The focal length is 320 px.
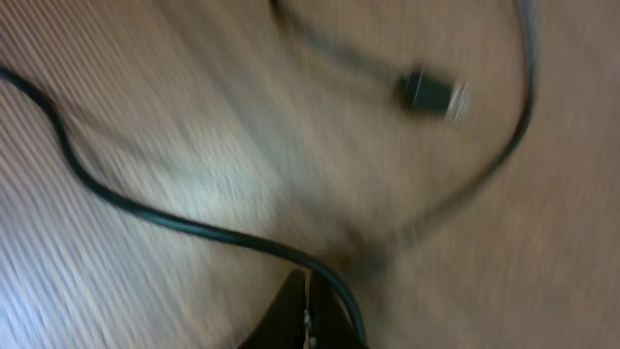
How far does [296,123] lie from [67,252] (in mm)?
92

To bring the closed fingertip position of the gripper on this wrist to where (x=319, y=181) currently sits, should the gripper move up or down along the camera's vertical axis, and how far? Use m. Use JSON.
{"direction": "up", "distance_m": 0.031}

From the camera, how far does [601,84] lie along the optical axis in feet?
0.53

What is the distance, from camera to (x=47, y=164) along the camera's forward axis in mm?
109

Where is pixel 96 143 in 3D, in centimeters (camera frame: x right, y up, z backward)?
(-7.8, 1.1, -11.3)

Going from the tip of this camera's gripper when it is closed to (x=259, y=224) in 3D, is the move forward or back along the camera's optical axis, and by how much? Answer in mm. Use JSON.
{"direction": "forward", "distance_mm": 23}

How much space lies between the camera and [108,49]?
0.12m

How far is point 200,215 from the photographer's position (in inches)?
4.54

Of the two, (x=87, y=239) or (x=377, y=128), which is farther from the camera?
(x=377, y=128)

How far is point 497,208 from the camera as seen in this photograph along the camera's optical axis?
13.9cm

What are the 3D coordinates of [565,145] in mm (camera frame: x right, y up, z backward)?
(124, 14, -151)

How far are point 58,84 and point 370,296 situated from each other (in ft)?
0.46

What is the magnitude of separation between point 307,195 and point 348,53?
6.5 centimetres

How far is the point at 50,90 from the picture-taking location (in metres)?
0.11

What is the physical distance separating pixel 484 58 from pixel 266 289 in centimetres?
14.5

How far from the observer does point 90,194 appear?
0.357 ft

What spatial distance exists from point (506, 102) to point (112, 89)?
6.76 inches

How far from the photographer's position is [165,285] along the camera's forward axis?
108 mm

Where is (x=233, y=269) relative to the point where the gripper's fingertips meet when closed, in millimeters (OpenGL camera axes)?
(-27, 0, -19)

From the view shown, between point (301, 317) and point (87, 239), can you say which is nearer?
point (301, 317)

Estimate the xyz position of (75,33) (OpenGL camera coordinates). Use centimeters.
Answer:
(-9.0, 5.4, -11.9)

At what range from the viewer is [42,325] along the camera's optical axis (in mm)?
100

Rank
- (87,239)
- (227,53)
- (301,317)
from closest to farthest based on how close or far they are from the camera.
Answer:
(301,317), (87,239), (227,53)

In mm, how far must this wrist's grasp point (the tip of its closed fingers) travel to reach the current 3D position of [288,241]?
26

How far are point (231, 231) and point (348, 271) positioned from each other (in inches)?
1.87

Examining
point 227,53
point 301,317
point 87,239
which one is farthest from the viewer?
point 227,53
